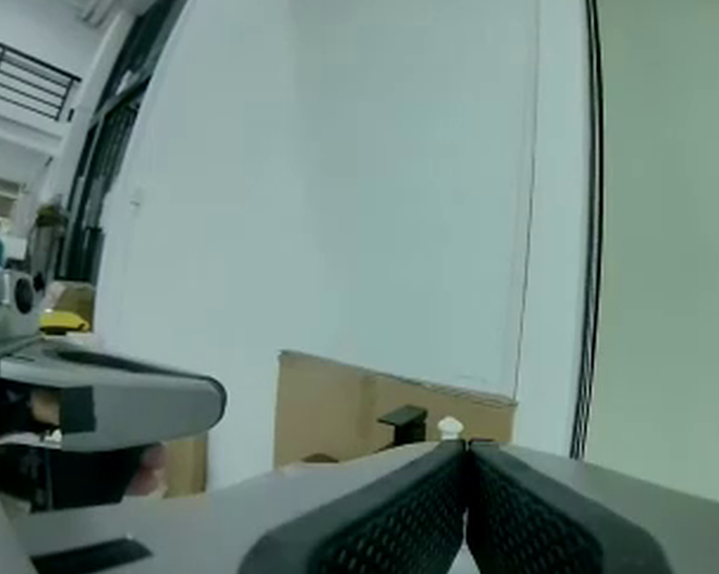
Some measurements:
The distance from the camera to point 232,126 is 133.9 centimeters.
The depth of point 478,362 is 64.5 centimeters.
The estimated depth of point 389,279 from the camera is 79.4 centimeters.
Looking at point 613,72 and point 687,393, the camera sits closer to point 687,393.
